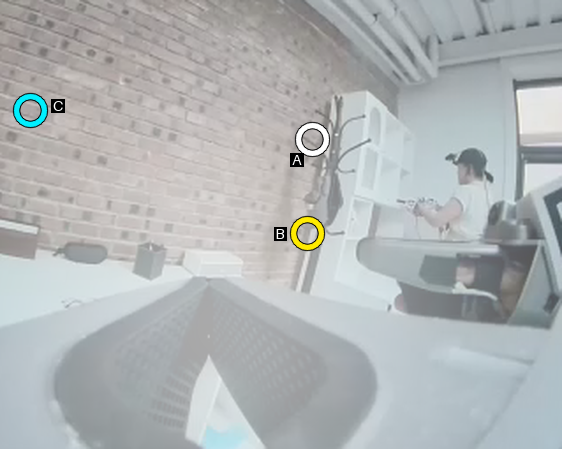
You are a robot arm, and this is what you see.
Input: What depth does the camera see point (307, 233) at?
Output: Approximately 1922 millimetres.
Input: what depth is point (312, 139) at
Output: Approximately 1763 millimetres.
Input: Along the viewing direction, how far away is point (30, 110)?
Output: 607 millimetres, roughly.
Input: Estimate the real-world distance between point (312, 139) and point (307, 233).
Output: Straight line: 640 millimetres.
